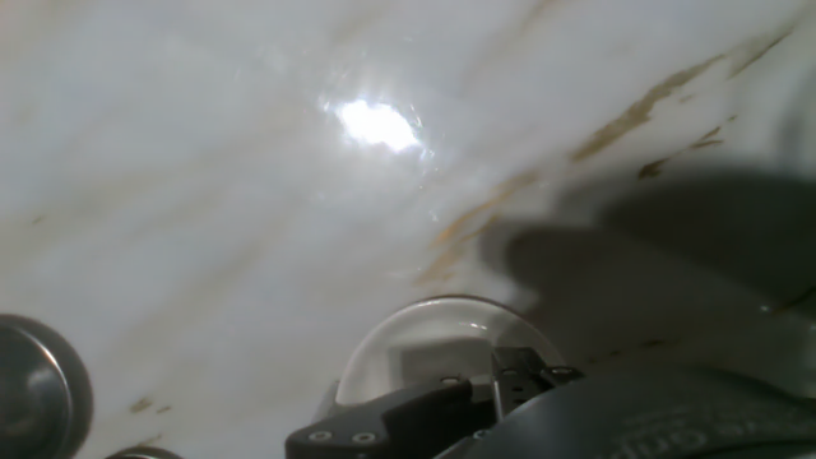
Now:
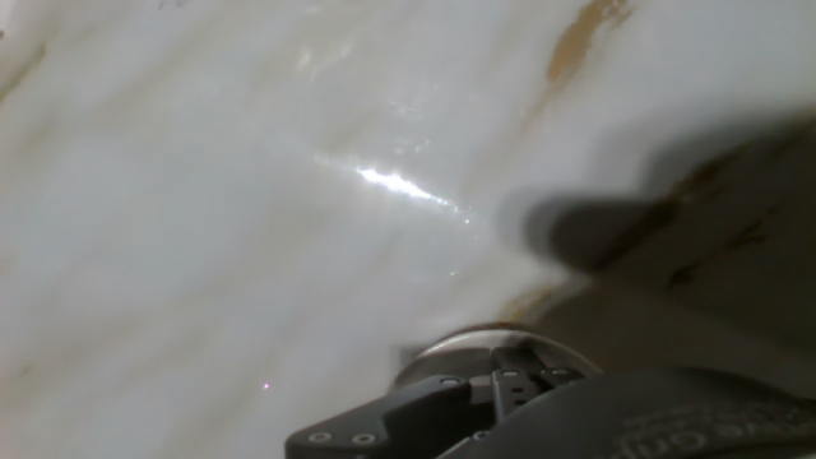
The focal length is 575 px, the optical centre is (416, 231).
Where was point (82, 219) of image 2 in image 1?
[100, 79]
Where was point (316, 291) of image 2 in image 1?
[321, 163]
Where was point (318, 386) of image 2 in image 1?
[316, 252]
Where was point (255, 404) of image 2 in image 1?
[255, 266]
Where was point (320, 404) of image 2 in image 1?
[317, 269]
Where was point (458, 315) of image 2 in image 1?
[450, 194]
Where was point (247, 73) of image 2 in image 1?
out of view
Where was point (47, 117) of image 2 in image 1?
out of view
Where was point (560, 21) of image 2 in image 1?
out of view
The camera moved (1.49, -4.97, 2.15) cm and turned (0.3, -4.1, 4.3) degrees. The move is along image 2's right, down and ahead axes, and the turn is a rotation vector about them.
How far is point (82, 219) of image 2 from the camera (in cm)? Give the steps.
In image 1: (100, 79)
Lens distortion: small
Corrected for the turn = (100, 79) rotated by (-0.3, 4.1, -4.3) degrees = (142, 109)
Parallax in y = 109 - 219 = -110 px
Pixels from centre = 109 - 231 = -122 px
Depth = (focal length * move down - pixels from centre * move ahead) / parallax = (575 * (-4.97) - (-122) * 2.15) / (-110) = (-2857.75 - (-262.3)) / (-110) = -2595.45 / (-110) = 23.6 cm
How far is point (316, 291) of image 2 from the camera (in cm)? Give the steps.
In image 1: (321, 163)
Lens distortion: small
Corrected for the turn = (321, 163) rotated by (-0.3, 4.1, -4.3) degrees = (358, 172)
Parallax in y = 172 - 291 = -119 px
Pixels from centre = 172 - 231 = -59 px
Depth = (focal length * move down - pixels from centre * move ahead) / parallax = (575 * (-4.97) - (-59) * 2.15) / (-119) = (-2857.75 - (-126.85)) / (-119) = -2730.9 / (-119) = 22.9 cm
